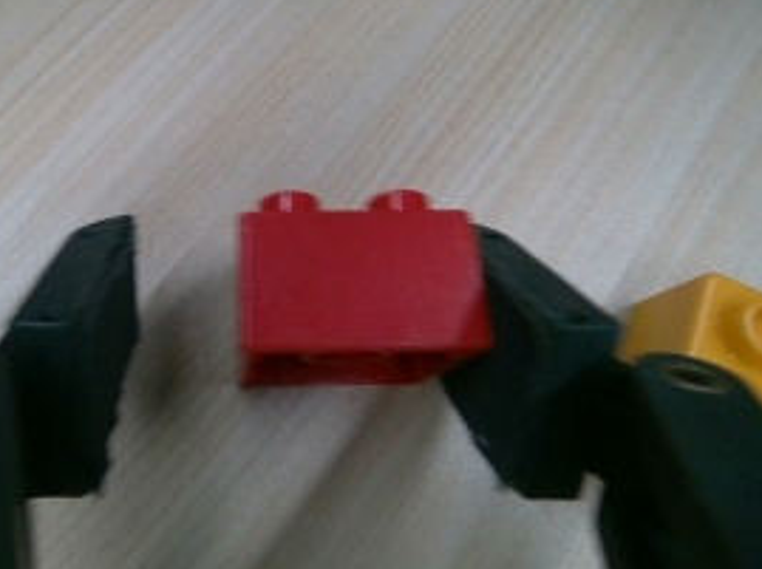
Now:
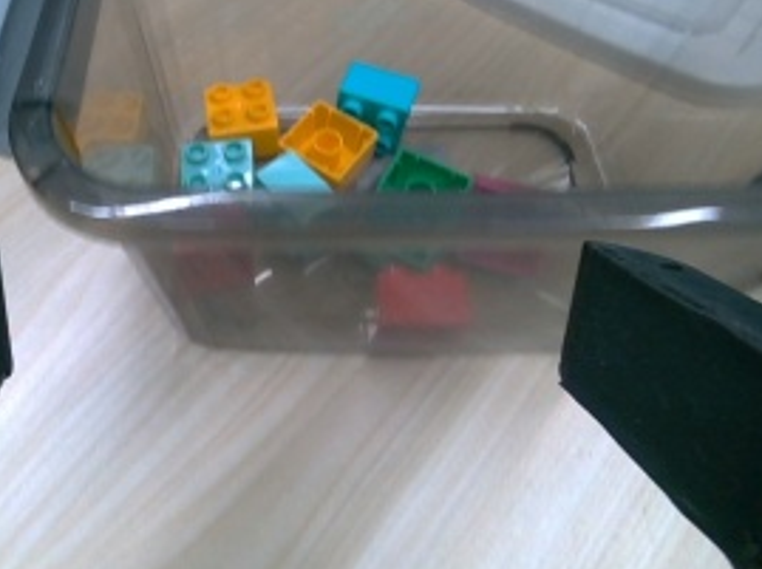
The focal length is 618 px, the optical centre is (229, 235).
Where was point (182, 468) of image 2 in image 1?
out of view
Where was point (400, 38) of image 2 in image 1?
out of view
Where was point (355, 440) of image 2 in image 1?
[40, 22]
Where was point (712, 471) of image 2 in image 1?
on the gripper
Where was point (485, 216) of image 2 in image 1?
moved
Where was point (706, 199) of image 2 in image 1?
moved
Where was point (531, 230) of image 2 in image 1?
out of view
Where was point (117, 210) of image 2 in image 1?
out of view
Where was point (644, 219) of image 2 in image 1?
out of view
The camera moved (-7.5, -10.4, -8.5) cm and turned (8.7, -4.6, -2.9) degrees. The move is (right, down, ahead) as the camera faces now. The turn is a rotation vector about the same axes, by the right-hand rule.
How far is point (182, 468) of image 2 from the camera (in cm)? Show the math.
Match in image 1: out of view, so can't triangulate
Depth: about 22.7 cm
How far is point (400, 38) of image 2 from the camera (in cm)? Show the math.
Match in image 1: out of view, so can't triangulate
Depth: about 33.5 cm
